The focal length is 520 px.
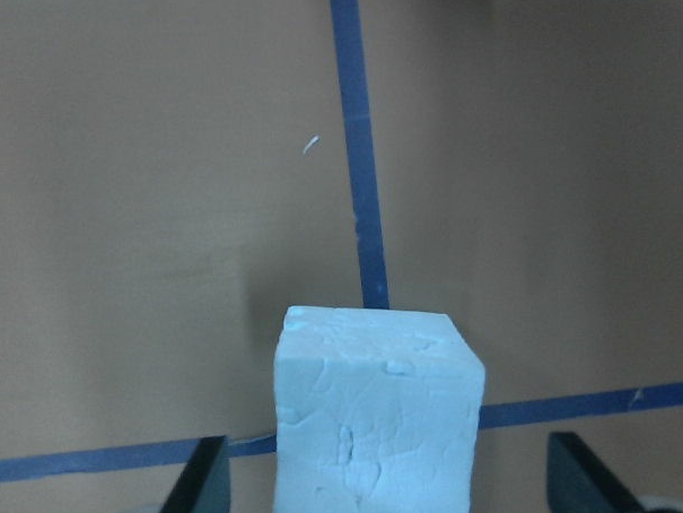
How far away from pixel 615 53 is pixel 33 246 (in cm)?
22.7

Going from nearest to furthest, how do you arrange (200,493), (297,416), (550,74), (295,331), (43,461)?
(200,493)
(297,416)
(295,331)
(550,74)
(43,461)

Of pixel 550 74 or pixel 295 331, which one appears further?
pixel 550 74

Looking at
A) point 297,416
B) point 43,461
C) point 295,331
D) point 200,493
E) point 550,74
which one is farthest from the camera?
point 43,461

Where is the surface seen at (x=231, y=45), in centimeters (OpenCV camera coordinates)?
(-3.9, -7.5, 18.8)

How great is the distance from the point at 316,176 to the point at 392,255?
41 mm

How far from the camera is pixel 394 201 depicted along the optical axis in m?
0.20

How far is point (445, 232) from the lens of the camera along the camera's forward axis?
199 mm

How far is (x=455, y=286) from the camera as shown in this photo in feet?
0.66

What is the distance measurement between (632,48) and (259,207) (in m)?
0.15

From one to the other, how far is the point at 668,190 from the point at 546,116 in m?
0.06

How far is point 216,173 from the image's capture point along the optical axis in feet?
0.64

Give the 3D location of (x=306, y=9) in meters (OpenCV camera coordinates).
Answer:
(-0.012, -0.087, 0.186)

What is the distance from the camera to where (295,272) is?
201mm

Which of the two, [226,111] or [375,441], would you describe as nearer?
[375,441]

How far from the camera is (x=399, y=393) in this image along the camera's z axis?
0.15 meters

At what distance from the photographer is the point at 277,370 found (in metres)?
0.15

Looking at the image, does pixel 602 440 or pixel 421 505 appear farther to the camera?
pixel 602 440

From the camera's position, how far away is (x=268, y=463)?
21.3 centimetres

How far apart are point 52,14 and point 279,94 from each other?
0.276 ft

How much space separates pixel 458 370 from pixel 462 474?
0.03 meters

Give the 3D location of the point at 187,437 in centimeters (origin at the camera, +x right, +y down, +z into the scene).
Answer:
(-6.2, 7.3, 21.1)

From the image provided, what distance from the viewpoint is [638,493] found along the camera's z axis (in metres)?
0.22
